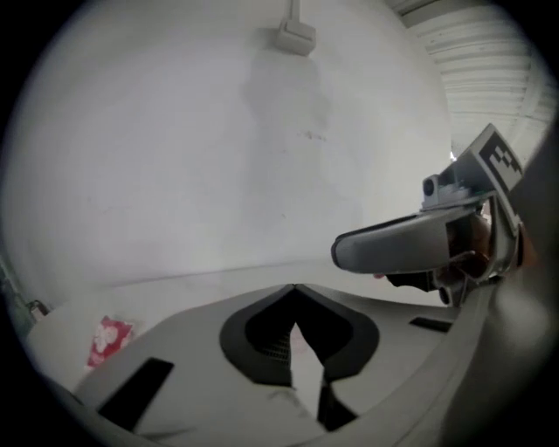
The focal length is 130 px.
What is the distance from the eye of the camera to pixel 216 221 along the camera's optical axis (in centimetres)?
24.9

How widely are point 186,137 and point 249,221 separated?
0.203m

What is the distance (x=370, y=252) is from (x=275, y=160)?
226mm

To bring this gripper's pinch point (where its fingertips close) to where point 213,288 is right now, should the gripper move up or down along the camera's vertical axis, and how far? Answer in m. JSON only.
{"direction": "down", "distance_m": 0.091}

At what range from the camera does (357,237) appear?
0.139 meters

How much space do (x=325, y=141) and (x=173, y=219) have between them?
0.361 m

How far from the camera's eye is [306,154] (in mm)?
261

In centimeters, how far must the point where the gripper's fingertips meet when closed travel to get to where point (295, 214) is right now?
20.2

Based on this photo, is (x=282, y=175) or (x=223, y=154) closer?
(x=223, y=154)

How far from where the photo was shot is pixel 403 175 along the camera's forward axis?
0.353m

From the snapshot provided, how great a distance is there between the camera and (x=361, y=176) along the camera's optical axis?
318mm

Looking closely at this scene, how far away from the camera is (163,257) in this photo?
22.6 centimetres

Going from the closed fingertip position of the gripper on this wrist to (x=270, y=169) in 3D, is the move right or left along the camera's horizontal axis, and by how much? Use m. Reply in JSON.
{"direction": "left", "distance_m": 0.035}

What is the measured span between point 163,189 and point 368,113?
521mm

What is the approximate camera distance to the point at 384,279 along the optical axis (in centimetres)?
26.6

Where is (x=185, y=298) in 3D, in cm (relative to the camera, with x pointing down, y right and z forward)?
(15.6, -19.7, 20.4)

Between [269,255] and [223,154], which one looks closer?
[223,154]

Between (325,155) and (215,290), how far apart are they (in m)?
0.378

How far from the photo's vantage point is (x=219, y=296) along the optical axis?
224 millimetres

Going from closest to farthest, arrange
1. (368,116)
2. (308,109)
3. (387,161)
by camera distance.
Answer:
(308,109) → (368,116) → (387,161)

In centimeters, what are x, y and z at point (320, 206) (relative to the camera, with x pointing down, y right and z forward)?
(-3.4, 8.7, 31.1)

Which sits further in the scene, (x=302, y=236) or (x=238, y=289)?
(x=302, y=236)

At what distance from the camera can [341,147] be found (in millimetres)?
278

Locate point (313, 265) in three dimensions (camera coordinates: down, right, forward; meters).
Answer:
(0.119, 0.076, 0.329)

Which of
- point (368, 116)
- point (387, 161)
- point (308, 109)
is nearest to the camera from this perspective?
point (308, 109)

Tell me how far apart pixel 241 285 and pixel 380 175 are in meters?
0.474

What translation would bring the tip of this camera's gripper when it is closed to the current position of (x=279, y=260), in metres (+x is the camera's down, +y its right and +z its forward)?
(0.048, -0.021, 0.215)
